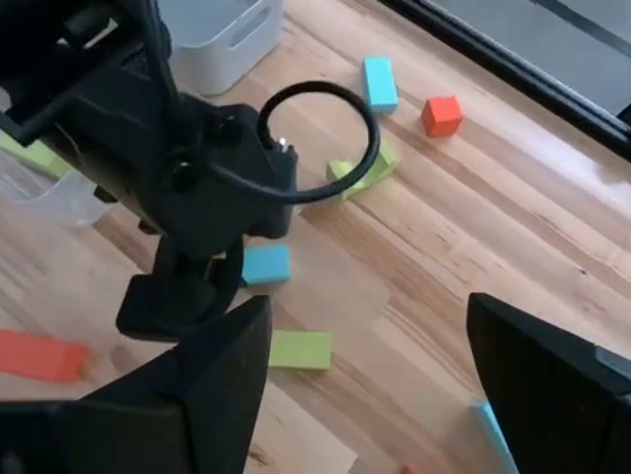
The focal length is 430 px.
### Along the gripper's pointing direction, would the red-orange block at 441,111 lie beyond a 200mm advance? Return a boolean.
True

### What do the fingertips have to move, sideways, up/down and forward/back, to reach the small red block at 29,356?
Left 251mm; down 148mm; forward 182mm.

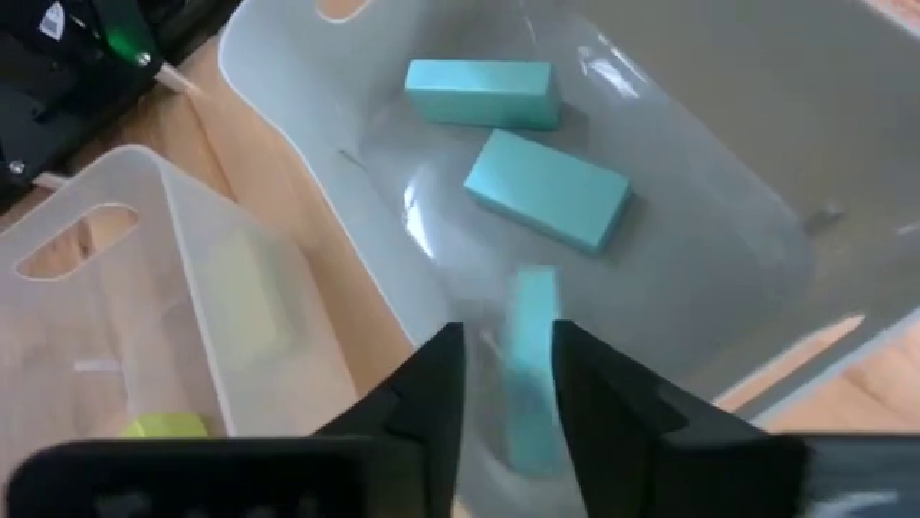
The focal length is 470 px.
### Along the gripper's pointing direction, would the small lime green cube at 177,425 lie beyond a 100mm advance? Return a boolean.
False

